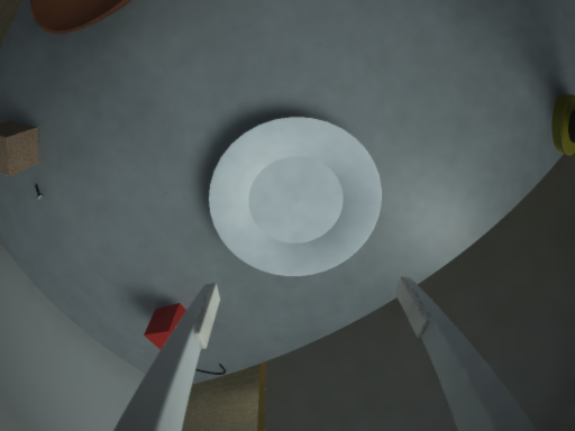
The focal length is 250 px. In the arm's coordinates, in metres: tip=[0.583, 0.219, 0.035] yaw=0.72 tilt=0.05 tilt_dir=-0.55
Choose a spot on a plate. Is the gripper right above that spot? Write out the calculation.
Plate: pixel (295, 196)
Spot straight below the gripper: (295, 191)
Error right in the picture ≈ 0.000 m
Error up in the picture ≈ -0.006 m
Picture right, in the arm's axes = (cos(yaw), sin(yaw)) = (cos(0.72), sin(0.72)) = (0.752, 0.659)
Picture up, in the arm's axes = (-sin(yaw), cos(yaw)) = (-0.659, 0.752)
Move = error right * picture right + error up * picture up = 0.000 * (0.752, 0.659) + (-0.006) * (-0.659, 0.752) = (0.004, -0.005) m
New position = tip + move = (0.583, 0.219) + (0.004, -0.005) = (0.587, 0.214) m
Length of the move = sqrt(0.004^2 + (-0.005)^2) = 0.006 m
Lined up (within 0.02 m)? 0.006 < 0.02, so yes
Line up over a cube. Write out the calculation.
Cube: pixel (163, 323)
Spot straight below the gripper: (295, 191)
Error right in the picture ≈ -0.160 m
Error up in the picture ≈ -0.154 m
Picture right, in the arm's axes = (cos(yaw), sin(yaw)) = (cos(0.72), sin(0.72)) = (0.752, 0.659)
Picture up, in the arm's axes = (-sin(yaw), cos(yaw)) = (-0.659, 0.752)
Move = error right * picture right + error up * picture up = -0.160 * (0.752, 0.659) + (-0.154) * (-0.659, 0.752) = (-0.019, -0.221) m
New position = tip + move = (0.583, 0.219) + (-0.019, -0.221) = (0.564, -0.002) m
Length of the move = sqrt((-0.019)^2 + (-0.221)^2) = 0.222 m
Lined up already (within 0.02 m)? 0.222 >= 0.02, so no
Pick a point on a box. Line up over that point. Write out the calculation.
Box: pixel (24, 148)
Spot straight below the gripper: (295, 191)
Error right in the picture ≈ -0.302 m
Error up in the picture ≈ 0.077 m
Picture right, in the arm's axes = (cos(yaw), sin(yaw)) = (cos(0.72), sin(0.72)) = (0.752, 0.659)
Picture up, in the arm's axes = (-sin(yaw), cos(yaw)) = (-0.659, 0.752)
Move = error right * picture right + error up * picture up = -0.302 * (0.752, 0.659) + 0.077 * (-0.659, 0.752) = (-0.278, -0.141) m
New position = tip + move = (0.583, 0.219) + (-0.278, -0.141) = (0.305, 0.078) m
Length of the move = sqrt((-0.278)^2 + (-0.141)^2) = 0.312 m
Lined up already (within 0.02 m)? 0.312 >= 0.02, so no
